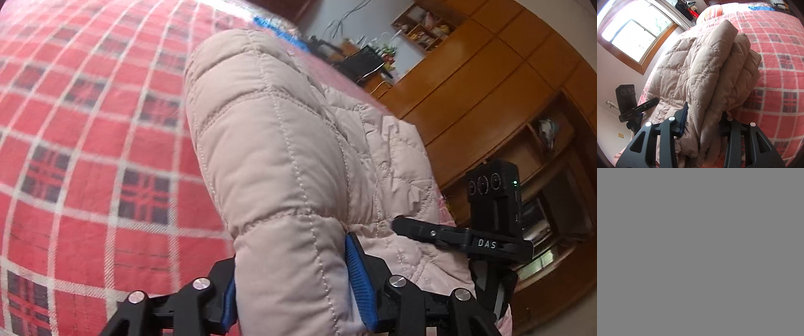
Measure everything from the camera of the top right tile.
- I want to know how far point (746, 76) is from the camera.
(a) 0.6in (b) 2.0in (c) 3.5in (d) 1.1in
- (c) 3.5in
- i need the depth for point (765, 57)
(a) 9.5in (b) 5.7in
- (b) 5.7in
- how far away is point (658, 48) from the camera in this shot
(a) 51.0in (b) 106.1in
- (a) 51.0in
